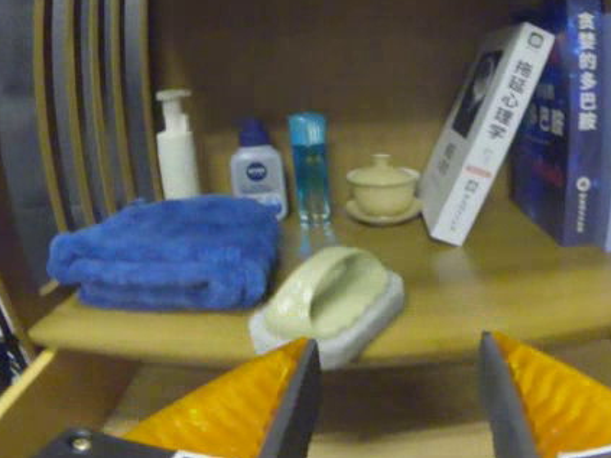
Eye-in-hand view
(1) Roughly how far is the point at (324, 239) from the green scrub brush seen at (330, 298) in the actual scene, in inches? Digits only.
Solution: 7.9
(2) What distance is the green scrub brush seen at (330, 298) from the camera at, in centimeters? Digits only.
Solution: 30.8
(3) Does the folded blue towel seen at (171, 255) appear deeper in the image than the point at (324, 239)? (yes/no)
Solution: no
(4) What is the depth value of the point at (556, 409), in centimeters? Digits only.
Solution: 9.4
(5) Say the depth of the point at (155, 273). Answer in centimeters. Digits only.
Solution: 34.4
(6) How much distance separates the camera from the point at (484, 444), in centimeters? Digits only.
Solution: 31.6
